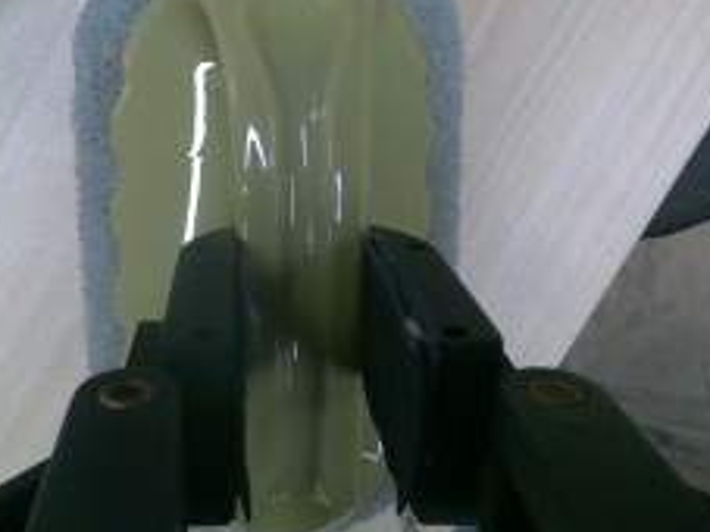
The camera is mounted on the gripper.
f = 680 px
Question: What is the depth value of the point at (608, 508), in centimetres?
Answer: 6.1 cm

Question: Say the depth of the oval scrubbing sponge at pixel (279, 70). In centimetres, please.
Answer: 9.8 cm

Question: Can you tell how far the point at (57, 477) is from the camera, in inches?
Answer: 2.2 in

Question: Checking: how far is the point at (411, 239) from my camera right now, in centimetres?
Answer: 10.4 cm

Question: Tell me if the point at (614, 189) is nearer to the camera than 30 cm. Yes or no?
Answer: yes

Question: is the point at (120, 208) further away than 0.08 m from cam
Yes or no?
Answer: yes

